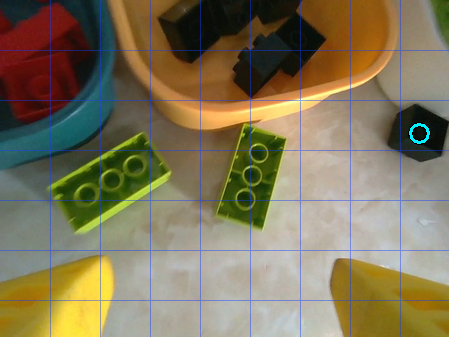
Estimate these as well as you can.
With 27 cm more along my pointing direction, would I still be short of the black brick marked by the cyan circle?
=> No.
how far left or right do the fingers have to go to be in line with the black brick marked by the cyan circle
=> Best guess: 14.6 cm to the right.
